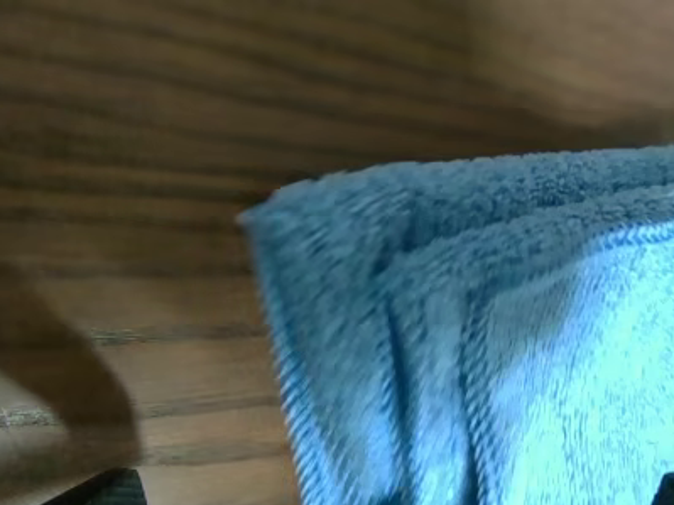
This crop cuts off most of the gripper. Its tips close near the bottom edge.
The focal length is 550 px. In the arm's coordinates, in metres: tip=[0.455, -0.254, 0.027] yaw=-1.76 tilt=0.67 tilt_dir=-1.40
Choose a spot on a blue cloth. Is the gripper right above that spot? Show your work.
Blue cloth: pixel (521, 298)
Spot straight below the gripper: (333, 457)
Gap right in the picture ≈ 0.038 m
Gap up in the picture ≈ 0.031 m
Picture right, in the arm's axes = (cos(yaw), sin(yaw)) = (cos(-1.76), sin(-1.76)) = (-0.188, -0.982)
Picture up, in the arm's axes = (-sin(yaw), cos(yaw)) = (0.982, -0.188)
Move = gap right × picture right + gap up × picture up = 0.038 × (-0.188, -0.982) + 0.031 × (0.982, -0.188) = (0.023, -0.043) m
Goal = tip + move = (0.455, -0.254) + (0.023, -0.043) = (0.478, -0.297) m
Distance to move = √(0.023² + (-0.043)²) = 0.049 m
Lined up (within 0.02 m)? 0.049 ≥ 0.02, so no
